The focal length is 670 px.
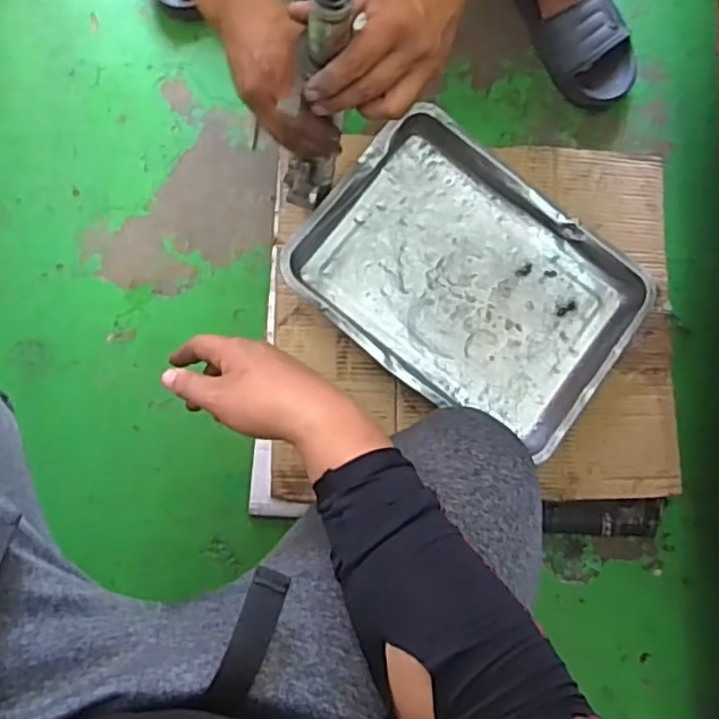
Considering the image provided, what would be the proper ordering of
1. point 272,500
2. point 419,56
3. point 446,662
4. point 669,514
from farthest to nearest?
point 669,514 → point 272,500 → point 419,56 → point 446,662

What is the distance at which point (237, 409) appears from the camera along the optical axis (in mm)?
483

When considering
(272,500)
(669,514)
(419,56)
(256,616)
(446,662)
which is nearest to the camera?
(446,662)

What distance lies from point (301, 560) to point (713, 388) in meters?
0.607

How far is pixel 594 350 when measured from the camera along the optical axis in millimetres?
825

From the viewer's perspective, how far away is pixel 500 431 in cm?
56.1

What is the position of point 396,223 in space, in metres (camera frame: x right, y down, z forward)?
(0.046, -0.170, 0.845)

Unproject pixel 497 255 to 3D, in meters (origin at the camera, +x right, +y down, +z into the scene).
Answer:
(0.176, -0.133, 0.859)

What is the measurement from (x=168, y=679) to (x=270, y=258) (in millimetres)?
529

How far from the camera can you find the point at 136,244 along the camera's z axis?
2.711 ft

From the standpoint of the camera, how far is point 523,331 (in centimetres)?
84.9

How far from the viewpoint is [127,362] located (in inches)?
31.91

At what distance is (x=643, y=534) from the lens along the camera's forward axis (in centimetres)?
84.8

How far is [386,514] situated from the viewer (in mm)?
434

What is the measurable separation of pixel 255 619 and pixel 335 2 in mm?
410

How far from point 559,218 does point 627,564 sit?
44.2 cm

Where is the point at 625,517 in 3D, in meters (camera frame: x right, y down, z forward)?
(0.334, 0.199, 0.844)

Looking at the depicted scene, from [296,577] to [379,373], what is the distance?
1.226 ft

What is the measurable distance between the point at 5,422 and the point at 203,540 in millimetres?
373

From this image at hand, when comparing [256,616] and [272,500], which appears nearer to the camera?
[256,616]

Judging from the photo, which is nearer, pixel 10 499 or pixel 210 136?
pixel 10 499

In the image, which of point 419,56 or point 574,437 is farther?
point 574,437

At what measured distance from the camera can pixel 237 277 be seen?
0.837 m
